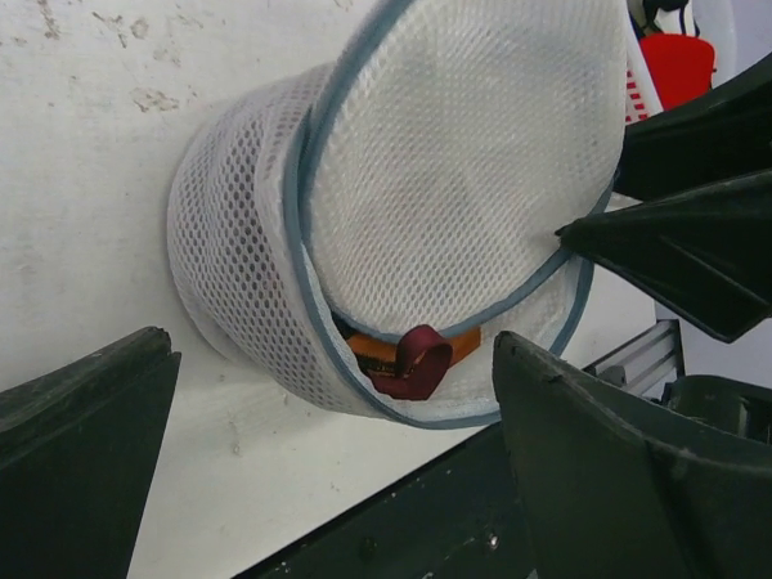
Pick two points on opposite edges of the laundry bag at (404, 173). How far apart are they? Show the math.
Physical size ≈ 18.1 cm
Opposite edges: (197, 135), (598, 210)
Size in pixels = sqrt((598 - 197)^2 + (210 - 135)^2) = 408 px
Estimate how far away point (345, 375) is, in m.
0.17
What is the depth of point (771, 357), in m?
0.68
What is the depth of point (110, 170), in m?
0.23
